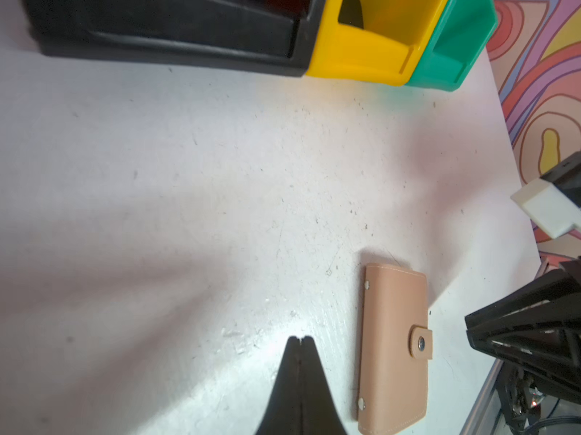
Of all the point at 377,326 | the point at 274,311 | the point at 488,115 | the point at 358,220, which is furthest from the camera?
the point at 488,115

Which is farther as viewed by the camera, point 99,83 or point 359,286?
point 359,286

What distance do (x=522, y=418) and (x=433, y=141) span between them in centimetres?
33.3

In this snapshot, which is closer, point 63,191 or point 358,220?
point 63,191

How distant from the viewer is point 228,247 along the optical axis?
13.2 centimetres

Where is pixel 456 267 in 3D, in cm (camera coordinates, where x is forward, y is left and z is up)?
(27.6, -19.2, -5.4)

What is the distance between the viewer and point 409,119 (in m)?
0.261

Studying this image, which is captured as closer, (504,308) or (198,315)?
(198,315)

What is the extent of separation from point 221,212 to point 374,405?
15.1 centimetres

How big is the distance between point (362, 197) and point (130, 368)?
0.174m

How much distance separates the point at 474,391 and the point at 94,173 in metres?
0.380

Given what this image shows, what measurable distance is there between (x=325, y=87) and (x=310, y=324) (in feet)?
0.546

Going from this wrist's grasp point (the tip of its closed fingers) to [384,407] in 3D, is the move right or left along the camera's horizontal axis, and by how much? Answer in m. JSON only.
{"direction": "right", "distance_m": 0.059}

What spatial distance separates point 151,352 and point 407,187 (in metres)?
0.236

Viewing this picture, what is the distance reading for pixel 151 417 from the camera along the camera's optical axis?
105mm

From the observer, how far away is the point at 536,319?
0.172 meters

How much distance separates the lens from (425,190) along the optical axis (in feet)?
0.852

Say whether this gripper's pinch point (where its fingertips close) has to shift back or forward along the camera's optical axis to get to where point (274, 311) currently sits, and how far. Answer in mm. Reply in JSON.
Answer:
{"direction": "forward", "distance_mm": 47}

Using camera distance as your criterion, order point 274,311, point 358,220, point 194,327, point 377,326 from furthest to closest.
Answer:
point 358,220 > point 377,326 > point 274,311 > point 194,327

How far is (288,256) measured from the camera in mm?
152

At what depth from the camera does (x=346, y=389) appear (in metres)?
0.165

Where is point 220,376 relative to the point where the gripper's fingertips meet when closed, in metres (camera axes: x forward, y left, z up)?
(0.026, 0.037, -0.025)

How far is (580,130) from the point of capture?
444 millimetres

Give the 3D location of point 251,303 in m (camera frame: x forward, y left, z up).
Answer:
(0.135, 0.021, -0.044)

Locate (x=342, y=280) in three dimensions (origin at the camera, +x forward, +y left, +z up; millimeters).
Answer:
(175, -38, -42)

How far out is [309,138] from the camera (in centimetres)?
17.4

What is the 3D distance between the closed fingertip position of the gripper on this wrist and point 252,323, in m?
0.045
